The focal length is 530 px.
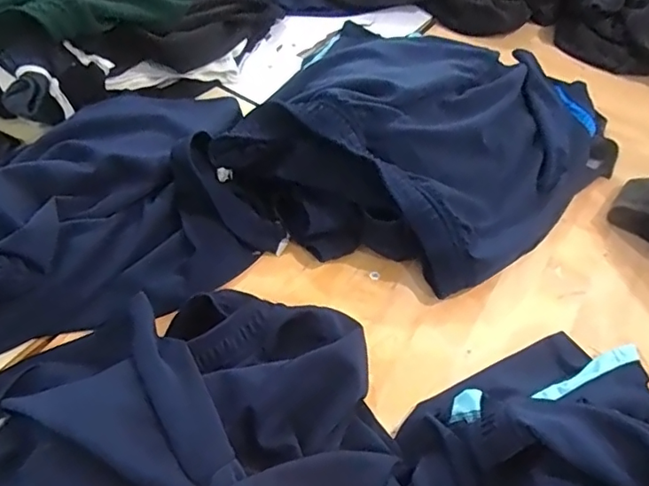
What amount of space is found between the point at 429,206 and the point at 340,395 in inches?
9.22

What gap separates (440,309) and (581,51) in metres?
0.693

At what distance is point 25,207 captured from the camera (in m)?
0.541

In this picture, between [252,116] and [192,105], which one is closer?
[252,116]

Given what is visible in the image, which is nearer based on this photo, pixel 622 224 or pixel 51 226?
pixel 51 226

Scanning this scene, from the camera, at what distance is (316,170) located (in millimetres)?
600

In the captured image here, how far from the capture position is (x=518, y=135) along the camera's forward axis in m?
0.729

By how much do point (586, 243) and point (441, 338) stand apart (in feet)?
0.845

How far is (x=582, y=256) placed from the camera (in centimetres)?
67.8

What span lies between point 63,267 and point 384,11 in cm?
79.5

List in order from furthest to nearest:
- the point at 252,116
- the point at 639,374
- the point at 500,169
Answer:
the point at 500,169
the point at 252,116
the point at 639,374

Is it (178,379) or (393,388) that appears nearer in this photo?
(178,379)

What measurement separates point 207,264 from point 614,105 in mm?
828

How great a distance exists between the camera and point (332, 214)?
60.8cm

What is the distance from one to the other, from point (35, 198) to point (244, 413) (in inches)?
12.35

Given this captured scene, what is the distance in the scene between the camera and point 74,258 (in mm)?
546

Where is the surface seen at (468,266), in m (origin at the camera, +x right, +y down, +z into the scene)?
(0.163, 0.027, 0.601)

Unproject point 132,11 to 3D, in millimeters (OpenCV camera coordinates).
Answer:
(-254, -307, 706)

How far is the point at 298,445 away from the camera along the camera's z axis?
18.29 inches

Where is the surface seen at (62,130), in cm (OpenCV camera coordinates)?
(-31.2, -13.4, 63.4)

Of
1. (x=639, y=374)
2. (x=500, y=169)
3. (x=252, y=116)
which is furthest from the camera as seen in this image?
(x=500, y=169)

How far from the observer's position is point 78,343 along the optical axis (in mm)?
536

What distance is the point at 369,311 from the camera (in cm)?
59.9
